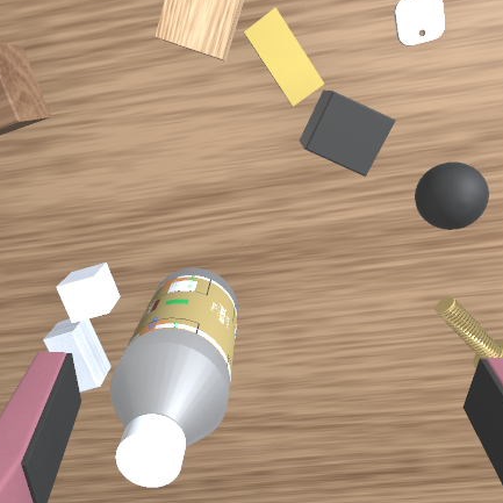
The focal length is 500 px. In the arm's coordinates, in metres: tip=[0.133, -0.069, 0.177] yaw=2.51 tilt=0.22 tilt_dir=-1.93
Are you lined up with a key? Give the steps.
Key: pixel (418, 12)
Where the gripper would land: (266, 182)
Error right in the picture ≈ 0.087 m
Error up in the picture ≈ 0.107 m
Picture right, in the arm's axes = (cos(yaw), sin(yaw)) = (cos(2.51), sin(2.51)) = (-0.807, 0.590)
Picture up, in the arm's axes = (-sin(yaw), cos(yaw)) = (-0.590, -0.807)
Move = error right × picture right + error up × picture up = 0.087 × (-0.807, 0.590) + 0.107 × (-0.590, -0.807) = (-0.133, -0.035) m
Target = tip + move = (0.133, -0.069) + (-0.133, -0.035) = (0.000, -0.104) m
Length of the move = √((-0.133)² + (-0.035)²) = 0.138 m
Lined up (within 0.02 m)? 0.138 ≥ 0.02, so no
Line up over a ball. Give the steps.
Ball: pixel (451, 195)
Where the gripper would land: (266, 182)
Error right in the picture ≈ 0.108 m
Error up in the picture ≈ 0.003 m
Picture right, in the arm's axes = (cos(yaw), sin(yaw)) = (cos(2.51), sin(2.51)) = (-0.807, 0.590)
Picture up, in the arm's axes = (-sin(yaw), cos(yaw)) = (-0.590, -0.807)
Move = error right × picture right + error up × picture up = 0.108 × (-0.807, 0.590) + 0.003 × (-0.590, -0.807) = (-0.089, 0.061) m
Target = tip + move = (0.133, -0.069) + (-0.089, 0.061) = (0.044, -0.008) m
Length of the move = √((-0.089)² + 0.061²) = 0.108 m
Already lined up (within 0.02 m)? 0.108 ≥ 0.02, so no
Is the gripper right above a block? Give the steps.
Block: pixel (345, 131)
Where the gripper would land: (266, 182)
Error right in the picture ≈ 0.043 m
Error up in the picture ≈ 0.040 m
Picture right, in the arm's axes = (cos(yaw), sin(yaw)) = (cos(2.51), sin(2.51)) = (-0.807, 0.590)
Picture up, in the arm's axes = (-sin(yaw), cos(yaw)) = (-0.590, -0.807)
Move = error right × picture right + error up × picture up = 0.043 × (-0.807, 0.590) + 0.040 × (-0.590, -0.807) = (-0.058, -0.007) m
Target = tip + move = (0.133, -0.069) + (-0.058, -0.007) = (0.075, -0.076) m
Length of the move = √((-0.058)² + (-0.007)²) = 0.058 m
Lined up (within 0.02 m)? 0.058 ≥ 0.02, so no
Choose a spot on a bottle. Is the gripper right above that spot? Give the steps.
Bottle: pixel (174, 374)
Where the gripper would land: (266, 182)
Error right in the picture ≈ -0.044 m
Error up in the picture ≈ -0.075 m
Picture right, in the arm's axes = (cos(yaw), sin(yaw)) = (cos(2.51), sin(2.51)) = (-0.807, 0.590)
Picture up, in the arm's axes = (-sin(yaw), cos(yaw)) = (-0.590, -0.807)
Move = error right × picture right + error up × picture up = -0.044 × (-0.807, 0.590) + (-0.075) × (-0.590, -0.807) = (0.080, 0.035) m
Target = tip + move = (0.133, -0.069) + (0.080, 0.035) = (0.213, -0.034) m
Length of the move = √(0.080² + 0.035²) = 0.087 m
Lined up (within 0.02 m)? 0.087 ≥ 0.02, so no
